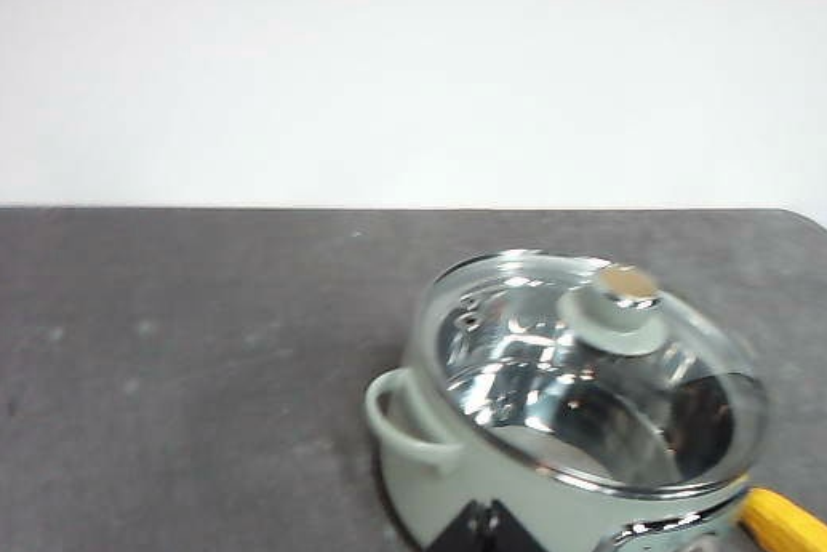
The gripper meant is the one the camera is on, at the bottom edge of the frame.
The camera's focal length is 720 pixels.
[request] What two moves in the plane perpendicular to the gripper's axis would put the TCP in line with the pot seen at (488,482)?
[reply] 3 millimeters to the right, 123 millimeters down
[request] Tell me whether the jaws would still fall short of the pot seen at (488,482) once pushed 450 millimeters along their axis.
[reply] nope
